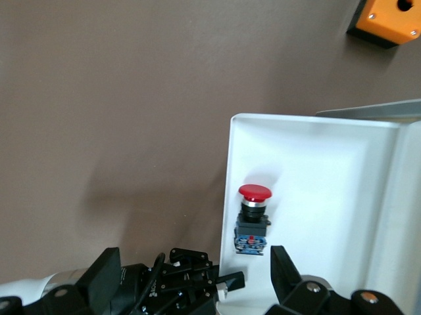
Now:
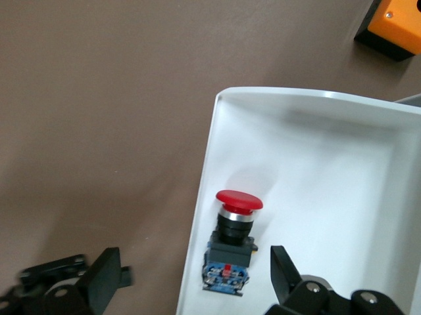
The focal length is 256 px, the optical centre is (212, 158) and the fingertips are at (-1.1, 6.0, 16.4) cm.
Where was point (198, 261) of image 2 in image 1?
[230, 234]
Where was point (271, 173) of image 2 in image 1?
[276, 169]
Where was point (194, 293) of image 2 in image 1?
[230, 256]
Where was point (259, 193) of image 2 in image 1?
[269, 184]
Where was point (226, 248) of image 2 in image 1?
[249, 225]
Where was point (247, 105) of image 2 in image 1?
[256, 120]
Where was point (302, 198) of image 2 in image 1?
[301, 185]
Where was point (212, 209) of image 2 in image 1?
[236, 198]
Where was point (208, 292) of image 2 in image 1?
[240, 254]
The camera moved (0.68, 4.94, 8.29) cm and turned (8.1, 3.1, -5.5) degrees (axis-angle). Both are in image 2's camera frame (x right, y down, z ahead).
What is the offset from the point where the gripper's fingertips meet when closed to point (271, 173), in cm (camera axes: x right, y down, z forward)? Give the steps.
Match in image 1: (276, 169)
Lens distortion: small
Corrected for the turn = (276, 169) rotated by (-8.1, -3.1, 5.5) degrees = (259, 211)
Disparity in y = 211 − 173 = 38 px
Pixels from centre = 211 − 158 = 53 px
Depth = (focal length × move down − pixels from centre × move ahead) / disparity = (256 × 4.94 − 53 × 8.29) / 38 = (1264.64 − 439.37) / 38 = 825.27 / 38 = 21.7 cm
Right of the camera = (x − centre x) × depth / focal length = (271 − 212) × 21.7 / 256 = 5.0 cm
Down from the camera = (y − centre y) × depth / focal length = (173 − 158) × 21.7 / 256 = 1.3 cm
Offset = (right, down, depth) − fingertips = (5.0, 1.3, 21.7) − (-1.1, 6.0, 16.4) = (6.1, -4.7, 5.3) cm
If I closed now, would that point be between the fingertips? no
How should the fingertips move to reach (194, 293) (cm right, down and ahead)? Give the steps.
Match in image 1: (230, 256)
Lens distortion: small, but the point shifts too little to triangulate reliably
Estimated depth ≈ 21.8 cm
Right of the camera ≈ -1.5 cm
Down from the camera ≈ 11.7 cm
Offset = (right, down, depth) − fingertips = (-1.5, 11.7, 21.8) − (-1.1, 6.0, 16.4) = (-0.4, 5.7, 5.4) cm
If I closed now, would that point be between the fingertips? no
